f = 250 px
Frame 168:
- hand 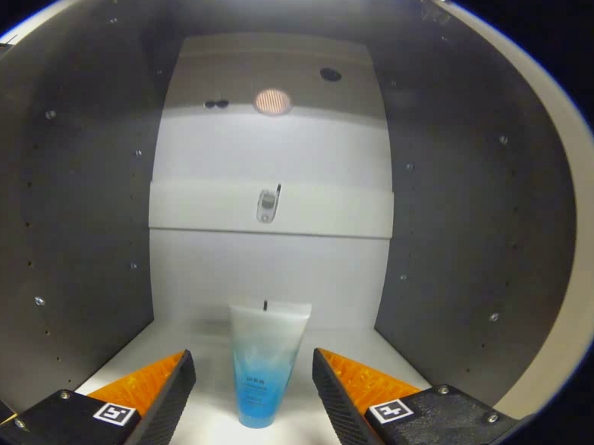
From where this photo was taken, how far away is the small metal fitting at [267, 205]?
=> Its depth is about 31.6 cm.
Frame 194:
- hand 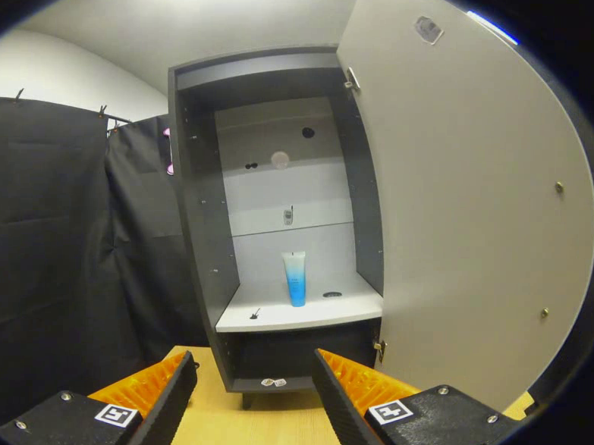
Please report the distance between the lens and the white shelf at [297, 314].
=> Looks like 45.8 cm.
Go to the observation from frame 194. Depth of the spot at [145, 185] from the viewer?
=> Somewhere near 98.3 cm.
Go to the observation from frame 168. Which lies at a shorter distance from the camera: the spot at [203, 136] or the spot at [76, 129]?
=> Closer: the spot at [76, 129]
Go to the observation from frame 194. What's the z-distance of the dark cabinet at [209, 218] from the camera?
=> It's 50.6 cm away.
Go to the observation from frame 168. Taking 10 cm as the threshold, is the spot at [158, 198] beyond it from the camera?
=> Yes
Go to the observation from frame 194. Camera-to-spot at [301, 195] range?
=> It's roughly 68.1 cm from the lens.
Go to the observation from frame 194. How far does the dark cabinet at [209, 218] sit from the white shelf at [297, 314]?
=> Approximately 29.4 cm.
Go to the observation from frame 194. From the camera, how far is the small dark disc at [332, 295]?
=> Looks like 53.8 cm.
